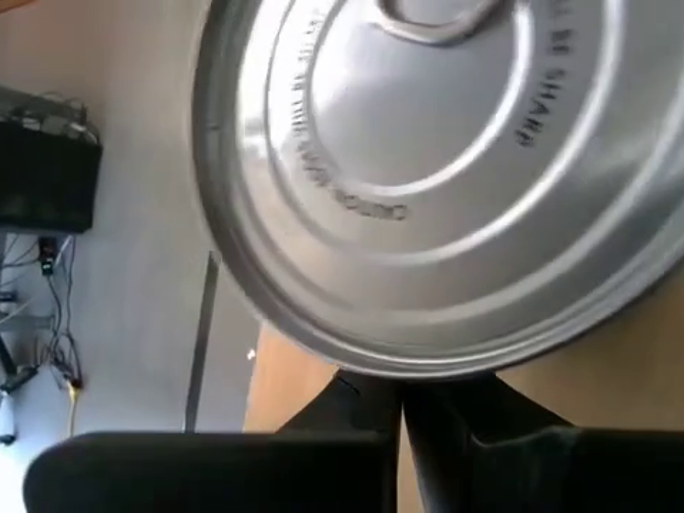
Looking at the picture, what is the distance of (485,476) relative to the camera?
5.4 centimetres

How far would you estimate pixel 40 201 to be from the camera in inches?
87.77

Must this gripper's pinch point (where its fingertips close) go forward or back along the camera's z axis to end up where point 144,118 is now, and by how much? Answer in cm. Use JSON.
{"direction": "forward", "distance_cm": 202.4}

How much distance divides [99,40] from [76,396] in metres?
1.86

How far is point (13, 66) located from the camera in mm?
3153

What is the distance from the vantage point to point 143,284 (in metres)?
2.10

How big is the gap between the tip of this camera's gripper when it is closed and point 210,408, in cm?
184.8

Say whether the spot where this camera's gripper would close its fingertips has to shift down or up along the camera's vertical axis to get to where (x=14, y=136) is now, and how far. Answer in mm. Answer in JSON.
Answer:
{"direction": "up", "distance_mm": 560}

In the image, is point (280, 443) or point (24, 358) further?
point (24, 358)

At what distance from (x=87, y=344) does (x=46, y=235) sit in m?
0.67

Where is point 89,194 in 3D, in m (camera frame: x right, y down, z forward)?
(-1.265, -0.310, 2.360)

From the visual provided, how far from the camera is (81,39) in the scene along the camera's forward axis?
2560mm

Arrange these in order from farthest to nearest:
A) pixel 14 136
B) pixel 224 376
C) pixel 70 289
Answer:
pixel 70 289 > pixel 14 136 > pixel 224 376

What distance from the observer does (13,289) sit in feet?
9.36

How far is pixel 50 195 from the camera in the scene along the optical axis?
2.25 m

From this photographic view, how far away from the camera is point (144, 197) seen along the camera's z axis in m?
2.11

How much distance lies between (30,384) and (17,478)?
0.59 metres

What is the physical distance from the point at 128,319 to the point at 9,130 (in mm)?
988

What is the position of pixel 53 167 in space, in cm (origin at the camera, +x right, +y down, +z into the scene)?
(-136.6, -42.2, 223.7)

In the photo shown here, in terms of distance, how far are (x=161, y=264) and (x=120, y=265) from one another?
0.34m

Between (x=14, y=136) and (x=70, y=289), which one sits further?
(x=70, y=289)

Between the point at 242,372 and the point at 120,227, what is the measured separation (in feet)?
3.45

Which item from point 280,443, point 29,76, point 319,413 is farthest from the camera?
point 29,76

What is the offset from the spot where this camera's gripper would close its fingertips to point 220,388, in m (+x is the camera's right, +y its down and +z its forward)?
(-0.473, 0.478, 1.648)

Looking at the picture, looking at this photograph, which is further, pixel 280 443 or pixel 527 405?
pixel 527 405

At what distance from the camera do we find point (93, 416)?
234.0 cm

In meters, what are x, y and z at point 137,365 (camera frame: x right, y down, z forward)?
(-0.921, 0.493, 2.114)
